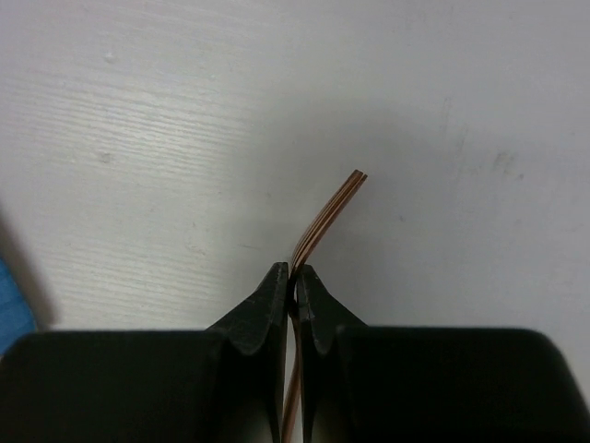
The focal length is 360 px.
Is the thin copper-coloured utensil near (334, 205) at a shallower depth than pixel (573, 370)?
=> yes
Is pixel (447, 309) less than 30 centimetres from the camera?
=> yes
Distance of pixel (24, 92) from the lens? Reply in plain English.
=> Pixel (24, 92) has a depth from the camera of 13.8 centimetres.
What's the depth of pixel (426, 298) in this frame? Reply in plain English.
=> The camera depth at pixel (426, 298) is 17.2 centimetres.
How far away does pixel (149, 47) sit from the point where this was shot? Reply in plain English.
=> Along the camera's viewing axis, pixel (149, 47) is 14.0 centimetres out.
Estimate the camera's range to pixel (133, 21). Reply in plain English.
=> The distance from the camera to pixel (133, 21) is 13.8 centimetres.
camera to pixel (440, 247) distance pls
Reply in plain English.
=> The distance from the camera to pixel (440, 247) is 16.8 centimetres.
